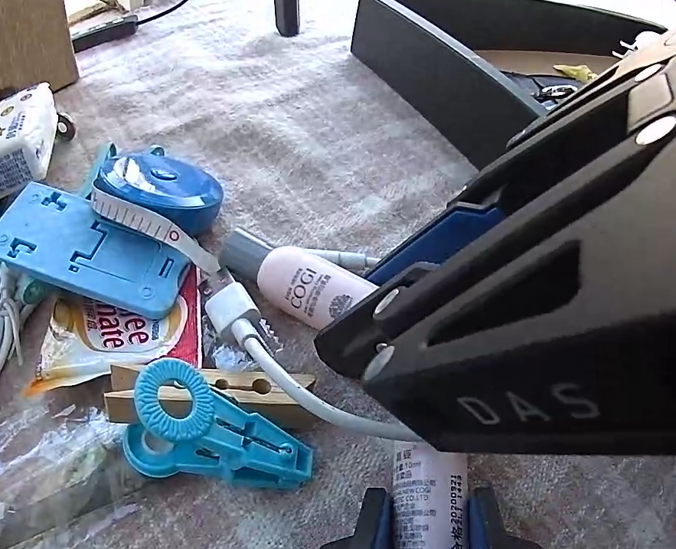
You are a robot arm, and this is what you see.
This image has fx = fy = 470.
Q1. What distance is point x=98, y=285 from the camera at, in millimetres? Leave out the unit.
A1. 136

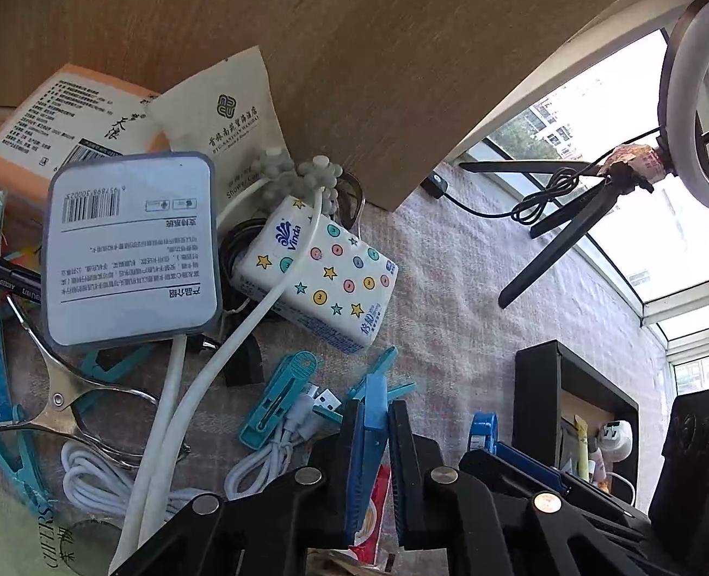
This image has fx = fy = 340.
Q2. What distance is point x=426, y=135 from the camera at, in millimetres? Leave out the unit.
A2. 201

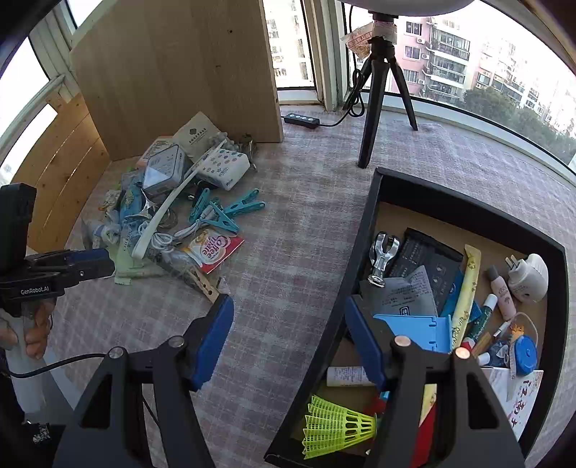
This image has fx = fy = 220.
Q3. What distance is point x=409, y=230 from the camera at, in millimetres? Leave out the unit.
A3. 233

